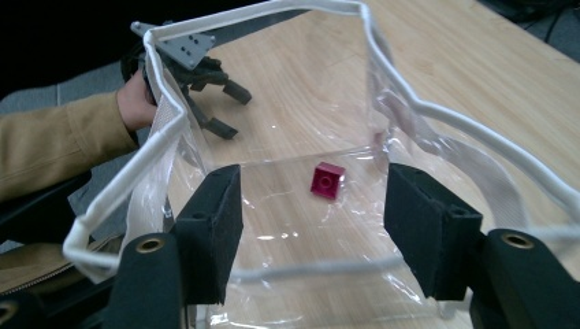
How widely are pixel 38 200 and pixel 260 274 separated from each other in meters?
0.323

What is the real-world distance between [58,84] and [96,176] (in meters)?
0.739

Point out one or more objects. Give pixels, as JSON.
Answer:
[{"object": "clear white-rimmed plastic bag", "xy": [274, 21]}]

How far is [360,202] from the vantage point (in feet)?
1.143

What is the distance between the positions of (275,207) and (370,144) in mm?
149

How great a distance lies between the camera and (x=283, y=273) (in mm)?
315

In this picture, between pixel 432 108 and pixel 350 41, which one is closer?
pixel 432 108

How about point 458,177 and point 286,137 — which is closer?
point 458,177

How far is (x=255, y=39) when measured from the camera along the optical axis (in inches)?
21.10

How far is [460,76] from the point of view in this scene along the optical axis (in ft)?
1.435

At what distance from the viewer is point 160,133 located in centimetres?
16.8

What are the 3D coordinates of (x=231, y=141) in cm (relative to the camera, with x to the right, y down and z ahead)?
(-8.1, -3.1, 41.6)

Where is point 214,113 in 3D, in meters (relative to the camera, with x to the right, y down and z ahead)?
(-0.114, -0.078, 0.450)

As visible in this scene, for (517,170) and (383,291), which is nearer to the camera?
(383,291)

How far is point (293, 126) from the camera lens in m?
0.420

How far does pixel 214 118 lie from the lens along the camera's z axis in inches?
15.66

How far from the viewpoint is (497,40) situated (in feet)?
1.536

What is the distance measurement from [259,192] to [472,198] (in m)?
0.249
